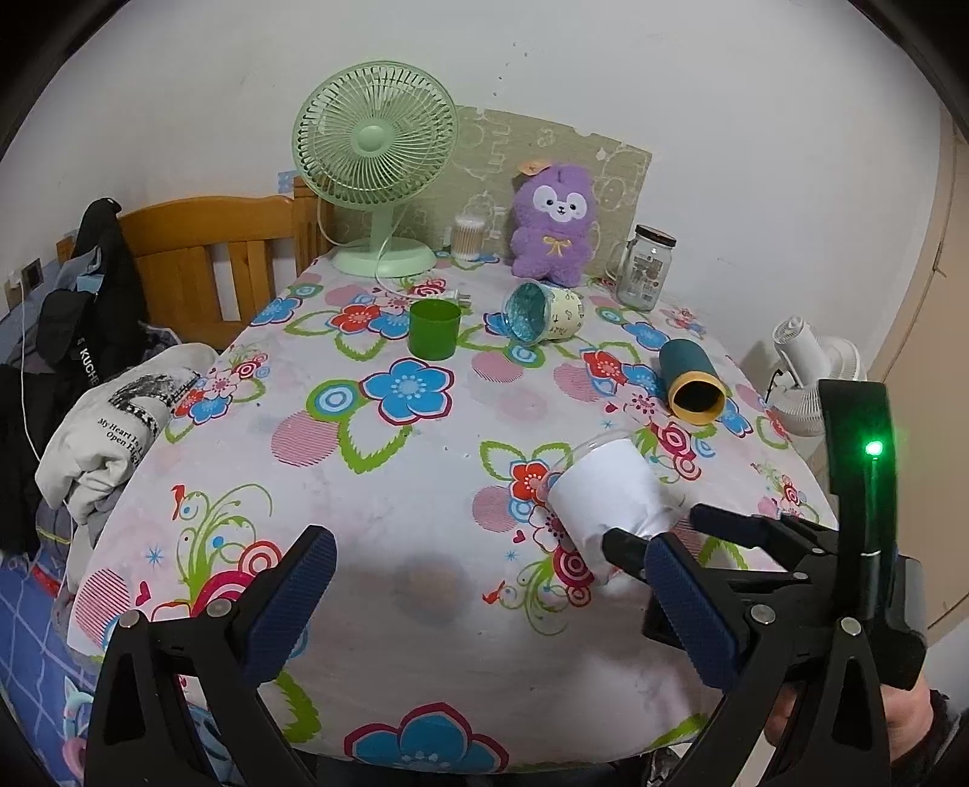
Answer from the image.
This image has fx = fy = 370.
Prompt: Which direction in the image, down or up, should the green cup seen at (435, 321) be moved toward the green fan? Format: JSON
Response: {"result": "up"}

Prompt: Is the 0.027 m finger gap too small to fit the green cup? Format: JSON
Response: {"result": true}

